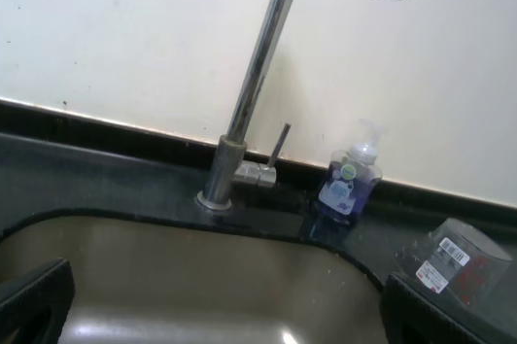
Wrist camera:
To back the gripper away from the soap bottle @ (345, 184) along the image's horizontal axis, should it move left or right?
Left.
Which way must the soap bottle @ (345, 184) move to reach the faucet @ (243, 111), left or right?
Left.
To get the soap bottle @ (345, 184) onto the faucet @ (243, 111), is the required image direction down or up?
Up.
